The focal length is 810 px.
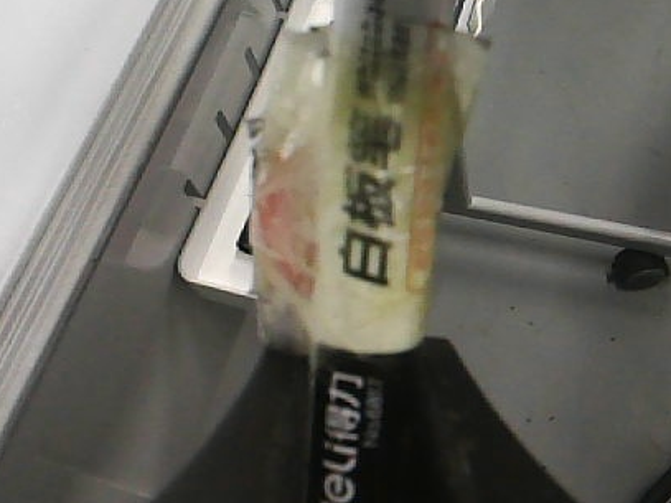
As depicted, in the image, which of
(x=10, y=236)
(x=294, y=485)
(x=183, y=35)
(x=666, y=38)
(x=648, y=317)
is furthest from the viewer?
(x=666, y=38)

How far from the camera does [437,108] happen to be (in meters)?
0.093

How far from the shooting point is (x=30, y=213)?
0.234 m

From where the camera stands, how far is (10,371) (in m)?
0.226

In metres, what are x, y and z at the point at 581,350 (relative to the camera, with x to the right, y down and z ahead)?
(0.332, 0.132, 1.109)

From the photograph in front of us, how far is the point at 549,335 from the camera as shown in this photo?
1.125 metres

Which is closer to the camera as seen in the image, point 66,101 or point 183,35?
point 66,101

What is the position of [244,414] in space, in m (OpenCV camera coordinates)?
(-0.010, 0.018, 0.092)

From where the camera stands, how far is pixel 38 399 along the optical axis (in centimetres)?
23.0

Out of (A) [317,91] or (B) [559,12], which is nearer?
(A) [317,91]

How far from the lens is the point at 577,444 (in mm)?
1066

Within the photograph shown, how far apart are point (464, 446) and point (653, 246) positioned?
110.2cm

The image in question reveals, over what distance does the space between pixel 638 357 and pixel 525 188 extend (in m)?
0.284

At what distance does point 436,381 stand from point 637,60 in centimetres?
128.6

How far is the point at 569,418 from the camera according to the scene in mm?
1081

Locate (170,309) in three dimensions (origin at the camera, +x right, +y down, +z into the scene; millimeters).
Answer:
(-78, 27, 396)

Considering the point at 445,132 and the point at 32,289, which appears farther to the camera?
the point at 32,289

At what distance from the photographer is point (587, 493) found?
1.041 metres

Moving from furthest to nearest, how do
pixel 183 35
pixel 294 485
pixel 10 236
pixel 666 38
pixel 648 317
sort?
1. pixel 666 38
2. pixel 648 317
3. pixel 183 35
4. pixel 10 236
5. pixel 294 485

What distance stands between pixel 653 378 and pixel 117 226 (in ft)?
3.209

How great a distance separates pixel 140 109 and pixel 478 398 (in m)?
0.184

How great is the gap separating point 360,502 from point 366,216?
0.115ft

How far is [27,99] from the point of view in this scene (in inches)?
9.25
